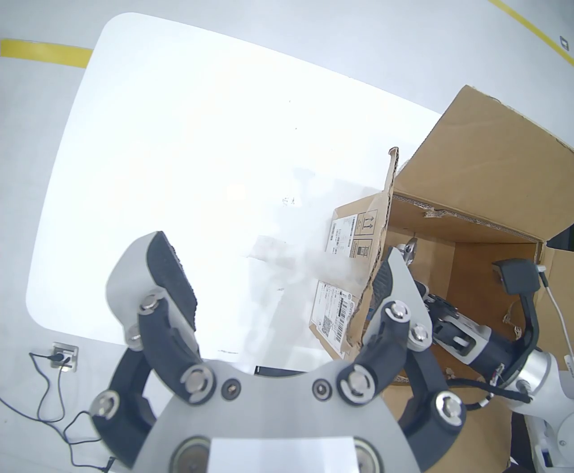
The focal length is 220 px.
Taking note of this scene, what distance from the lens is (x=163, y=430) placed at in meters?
0.052

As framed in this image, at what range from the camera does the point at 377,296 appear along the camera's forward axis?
10.6 cm

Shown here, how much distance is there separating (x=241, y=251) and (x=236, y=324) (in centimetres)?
13.3

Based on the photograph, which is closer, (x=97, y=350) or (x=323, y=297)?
(x=323, y=297)

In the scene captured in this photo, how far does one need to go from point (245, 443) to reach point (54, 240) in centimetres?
47.7

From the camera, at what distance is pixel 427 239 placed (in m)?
0.442

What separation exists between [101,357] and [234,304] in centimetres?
91.9

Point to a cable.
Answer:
(59,358)

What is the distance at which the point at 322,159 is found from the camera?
16.27 inches

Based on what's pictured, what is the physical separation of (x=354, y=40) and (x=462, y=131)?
1288mm

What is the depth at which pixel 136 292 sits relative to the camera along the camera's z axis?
0.277 feet

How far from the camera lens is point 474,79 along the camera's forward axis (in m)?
1.191

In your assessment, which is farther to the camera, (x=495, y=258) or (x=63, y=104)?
(x=63, y=104)

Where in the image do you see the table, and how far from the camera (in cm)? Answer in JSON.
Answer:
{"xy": [179, 134], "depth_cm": 37.2}

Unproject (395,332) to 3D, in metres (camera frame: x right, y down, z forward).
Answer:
(0.043, 0.035, 0.077)

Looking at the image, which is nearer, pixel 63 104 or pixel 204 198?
pixel 204 198

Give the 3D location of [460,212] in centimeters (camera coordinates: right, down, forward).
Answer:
(24.3, -3.5, 27.4)

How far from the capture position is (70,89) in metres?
0.677

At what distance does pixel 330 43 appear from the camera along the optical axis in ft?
3.394
